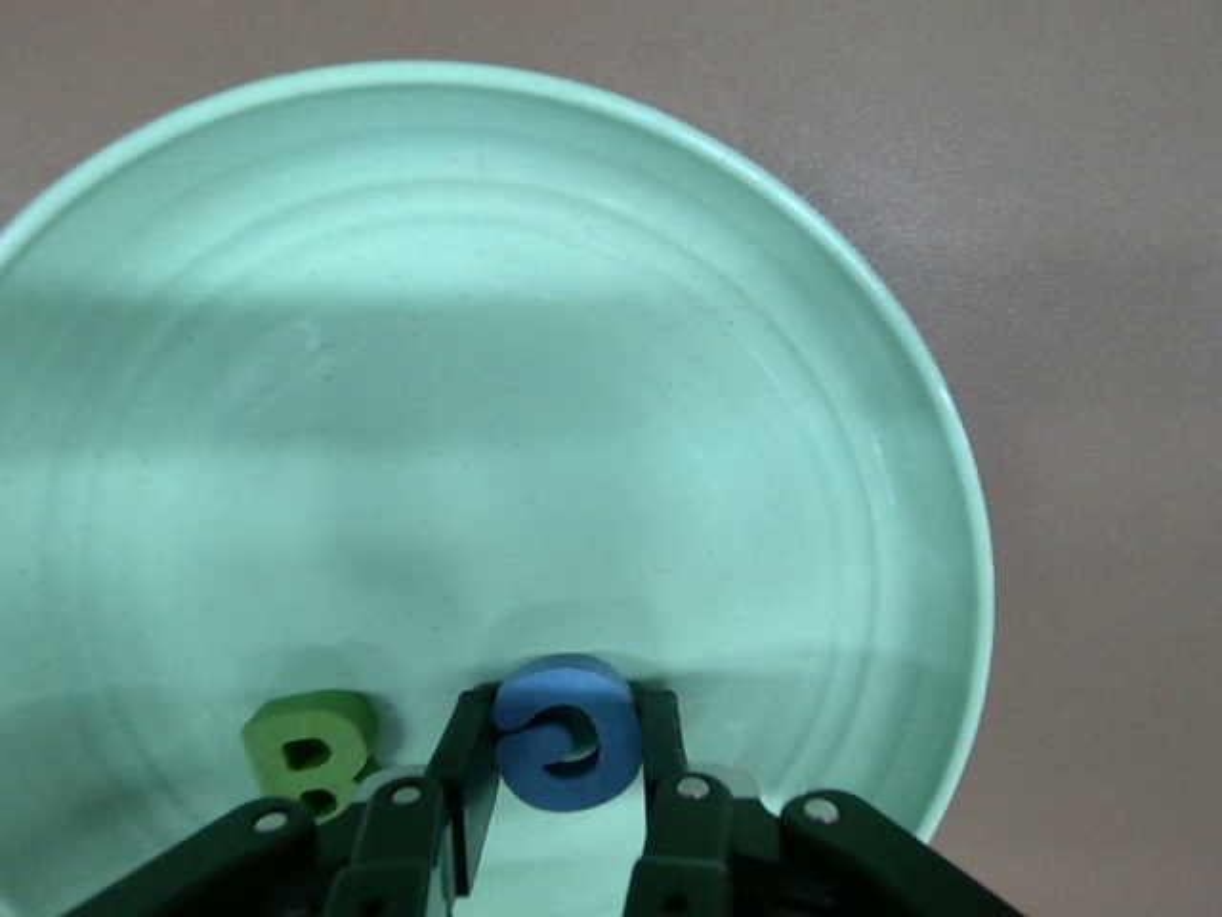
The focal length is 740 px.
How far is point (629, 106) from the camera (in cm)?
11.4
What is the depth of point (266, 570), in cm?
14.8
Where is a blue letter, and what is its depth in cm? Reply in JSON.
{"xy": [558, 736], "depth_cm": 14.9}
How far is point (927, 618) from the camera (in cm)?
13.9
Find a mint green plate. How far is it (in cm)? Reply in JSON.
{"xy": [573, 342], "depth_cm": 14.1}
